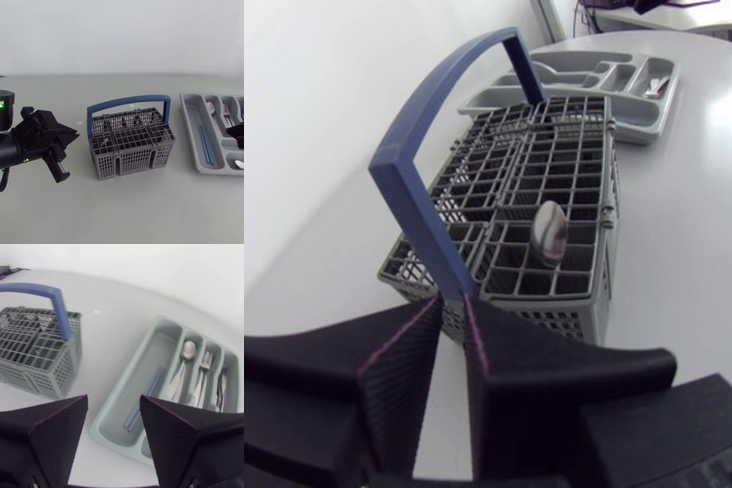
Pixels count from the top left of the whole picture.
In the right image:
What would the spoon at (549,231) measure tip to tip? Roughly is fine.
0.03 meters
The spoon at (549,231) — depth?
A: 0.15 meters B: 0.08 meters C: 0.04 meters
A
